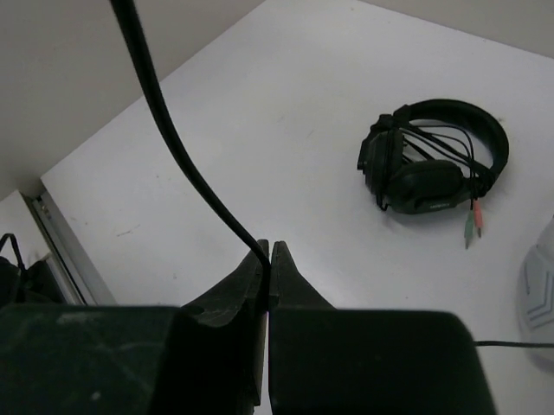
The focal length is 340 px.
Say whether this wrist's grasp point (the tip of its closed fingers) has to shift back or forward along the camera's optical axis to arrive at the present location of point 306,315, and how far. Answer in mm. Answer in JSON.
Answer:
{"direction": "back", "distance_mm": 116}

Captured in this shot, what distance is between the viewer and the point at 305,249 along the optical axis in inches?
17.41

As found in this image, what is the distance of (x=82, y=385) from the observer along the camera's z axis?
0.095 ft

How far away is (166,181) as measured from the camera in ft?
1.847

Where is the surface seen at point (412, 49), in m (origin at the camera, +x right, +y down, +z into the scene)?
(0.220, -0.267, 0.579)

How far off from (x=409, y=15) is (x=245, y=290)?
698mm

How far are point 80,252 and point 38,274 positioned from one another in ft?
0.221

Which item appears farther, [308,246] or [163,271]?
[163,271]

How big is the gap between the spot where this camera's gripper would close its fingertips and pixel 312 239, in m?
0.302

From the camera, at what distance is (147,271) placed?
19.06 inches

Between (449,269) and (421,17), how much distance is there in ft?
1.552

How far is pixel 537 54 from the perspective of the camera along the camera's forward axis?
1.674 feet

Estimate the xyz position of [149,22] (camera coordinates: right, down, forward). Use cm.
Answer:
(-25.5, -34.5, 63.4)

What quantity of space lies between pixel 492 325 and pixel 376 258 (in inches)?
5.38

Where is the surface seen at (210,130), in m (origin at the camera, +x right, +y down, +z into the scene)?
(-0.130, -0.132, 0.598)

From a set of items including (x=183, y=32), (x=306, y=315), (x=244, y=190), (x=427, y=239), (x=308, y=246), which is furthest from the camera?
(x=183, y=32)

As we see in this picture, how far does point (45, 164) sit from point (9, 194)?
8.1cm

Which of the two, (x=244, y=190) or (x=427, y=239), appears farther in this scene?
(x=244, y=190)

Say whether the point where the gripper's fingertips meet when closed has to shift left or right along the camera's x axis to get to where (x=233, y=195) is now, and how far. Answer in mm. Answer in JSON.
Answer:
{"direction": "left", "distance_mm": 72}

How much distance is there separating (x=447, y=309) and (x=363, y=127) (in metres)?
0.285

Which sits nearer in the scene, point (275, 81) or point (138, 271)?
point (138, 271)

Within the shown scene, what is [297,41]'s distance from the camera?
667 mm

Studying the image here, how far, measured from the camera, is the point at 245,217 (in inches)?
19.27

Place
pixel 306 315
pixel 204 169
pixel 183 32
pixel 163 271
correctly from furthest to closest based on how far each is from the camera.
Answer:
pixel 183 32 > pixel 204 169 > pixel 163 271 > pixel 306 315

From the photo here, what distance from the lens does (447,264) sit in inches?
15.35

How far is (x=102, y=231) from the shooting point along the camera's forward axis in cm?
54.3

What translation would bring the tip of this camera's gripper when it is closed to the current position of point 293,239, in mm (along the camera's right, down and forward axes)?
(18, 26, 305)
